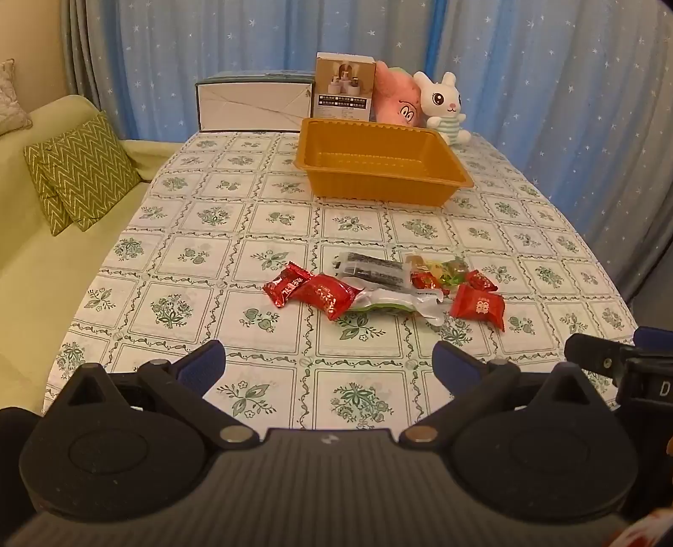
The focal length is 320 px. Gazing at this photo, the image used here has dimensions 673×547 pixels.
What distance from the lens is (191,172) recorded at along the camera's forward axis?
516 mm

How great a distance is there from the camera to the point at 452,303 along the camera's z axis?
1.164 ft

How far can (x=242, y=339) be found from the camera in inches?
11.73

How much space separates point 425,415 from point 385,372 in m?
0.06

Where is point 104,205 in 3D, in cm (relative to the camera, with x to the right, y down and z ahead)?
(-87.4, -25.2, 93.8)

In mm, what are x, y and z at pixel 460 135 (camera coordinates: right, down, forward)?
(309, -340, 688)

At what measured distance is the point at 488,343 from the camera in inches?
12.46

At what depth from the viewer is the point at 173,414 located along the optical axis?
67 millimetres

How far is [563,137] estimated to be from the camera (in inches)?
30.71

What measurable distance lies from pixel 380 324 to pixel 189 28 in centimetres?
118.7

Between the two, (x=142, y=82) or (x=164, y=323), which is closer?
(x=164, y=323)

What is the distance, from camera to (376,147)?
58.8 centimetres

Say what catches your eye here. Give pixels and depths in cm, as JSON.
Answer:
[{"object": "orange tray", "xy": [381, 187], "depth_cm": 45.9}, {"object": "zigzag cushion", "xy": [82, 168], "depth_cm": 83.6}, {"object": "silver pouch", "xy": [399, 302], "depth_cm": 31.7}, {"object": "small red packet", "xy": [287, 286], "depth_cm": 33.4}, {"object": "larger red packet", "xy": [327, 293], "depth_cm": 31.0}, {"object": "brown carton", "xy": [343, 89], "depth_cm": 63.0}]

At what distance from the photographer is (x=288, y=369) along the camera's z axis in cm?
28.1

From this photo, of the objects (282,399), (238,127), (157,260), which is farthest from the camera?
(238,127)

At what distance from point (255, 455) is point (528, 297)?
0.42m

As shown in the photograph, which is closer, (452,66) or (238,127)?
(238,127)

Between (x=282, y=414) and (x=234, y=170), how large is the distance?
0.43 metres
